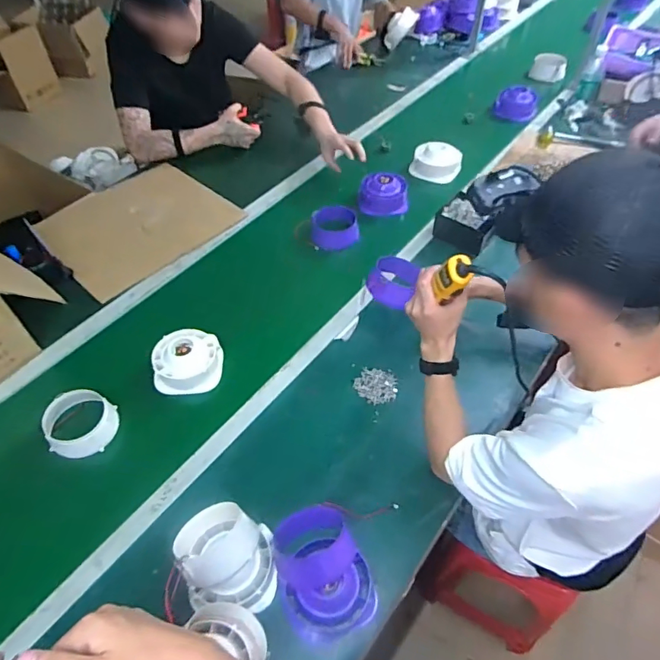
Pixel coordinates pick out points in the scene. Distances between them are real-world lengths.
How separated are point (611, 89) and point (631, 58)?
0.530 ft

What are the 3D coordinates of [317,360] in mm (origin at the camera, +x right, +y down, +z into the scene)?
(-27, 67, 1003)

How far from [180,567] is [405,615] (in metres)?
0.916

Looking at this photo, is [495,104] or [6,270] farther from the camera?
[495,104]

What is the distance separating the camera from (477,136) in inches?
62.51

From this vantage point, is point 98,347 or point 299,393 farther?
point 98,347

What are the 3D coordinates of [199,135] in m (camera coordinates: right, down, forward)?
(-0.386, -0.569, 1.450)

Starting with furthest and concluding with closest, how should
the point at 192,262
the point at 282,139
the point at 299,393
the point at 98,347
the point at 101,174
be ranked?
the point at 101,174
the point at 282,139
the point at 192,262
the point at 98,347
the point at 299,393

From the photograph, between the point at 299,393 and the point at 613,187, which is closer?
the point at 613,187

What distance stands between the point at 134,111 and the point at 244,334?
801mm

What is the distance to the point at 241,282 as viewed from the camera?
47.91 inches

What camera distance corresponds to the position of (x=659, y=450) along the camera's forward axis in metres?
0.596

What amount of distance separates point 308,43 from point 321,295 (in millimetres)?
1413

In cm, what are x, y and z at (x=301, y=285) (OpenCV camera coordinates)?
(-7.4, -11.3, 125.2)

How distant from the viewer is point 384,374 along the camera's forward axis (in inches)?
38.28

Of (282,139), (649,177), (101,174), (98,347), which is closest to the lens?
(649,177)

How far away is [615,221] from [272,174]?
3.956 feet

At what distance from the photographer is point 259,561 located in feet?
2.253

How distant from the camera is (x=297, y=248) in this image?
1299 mm

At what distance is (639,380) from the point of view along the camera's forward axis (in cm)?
58.0

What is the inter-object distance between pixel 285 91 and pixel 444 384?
114.0cm

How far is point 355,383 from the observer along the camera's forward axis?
0.959m

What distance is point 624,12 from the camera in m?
2.219
